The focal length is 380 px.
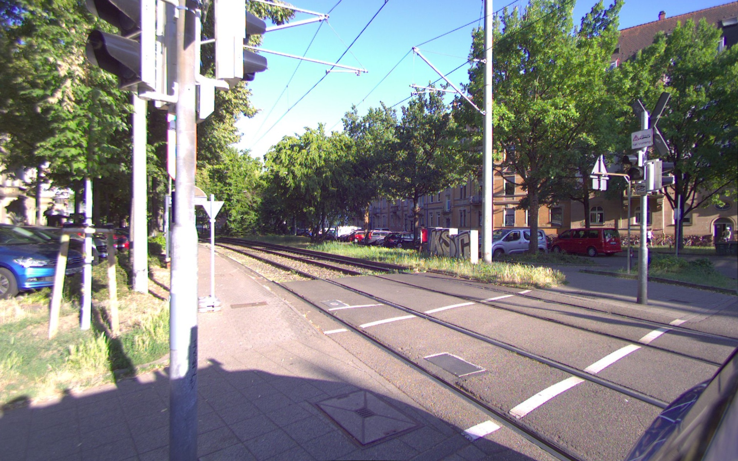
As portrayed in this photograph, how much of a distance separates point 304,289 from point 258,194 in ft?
163

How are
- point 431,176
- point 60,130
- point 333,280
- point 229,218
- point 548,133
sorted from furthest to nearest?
point 229,218
point 431,176
point 548,133
point 333,280
point 60,130

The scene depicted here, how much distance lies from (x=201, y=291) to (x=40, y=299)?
9.00ft

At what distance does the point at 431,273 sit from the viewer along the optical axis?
12.4m

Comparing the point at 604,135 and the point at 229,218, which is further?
the point at 229,218

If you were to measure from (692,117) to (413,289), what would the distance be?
25.5 m

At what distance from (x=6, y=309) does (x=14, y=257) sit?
9.17 feet

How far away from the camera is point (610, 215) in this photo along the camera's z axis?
1527 inches

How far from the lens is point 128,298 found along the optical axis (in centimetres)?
756

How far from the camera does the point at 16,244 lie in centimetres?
807

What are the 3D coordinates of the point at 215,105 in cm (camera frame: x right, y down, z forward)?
(-94, -73, 242)

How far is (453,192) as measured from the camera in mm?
53243

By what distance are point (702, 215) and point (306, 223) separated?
3564 centimetres

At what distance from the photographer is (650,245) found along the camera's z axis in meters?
30.8

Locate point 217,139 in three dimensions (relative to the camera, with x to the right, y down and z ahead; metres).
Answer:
(-6.61, -3.77, 17.22)

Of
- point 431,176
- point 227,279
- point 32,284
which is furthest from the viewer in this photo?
point 431,176

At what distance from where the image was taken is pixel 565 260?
1769 centimetres

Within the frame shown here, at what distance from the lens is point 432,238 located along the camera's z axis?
16.5 meters

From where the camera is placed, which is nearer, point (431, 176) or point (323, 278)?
point (323, 278)

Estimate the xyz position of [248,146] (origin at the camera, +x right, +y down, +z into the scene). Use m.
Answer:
(-16.87, -11.10, 55.62)

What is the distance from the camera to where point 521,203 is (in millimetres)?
37834

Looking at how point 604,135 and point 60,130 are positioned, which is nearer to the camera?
point 60,130

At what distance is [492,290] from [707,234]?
37797 millimetres
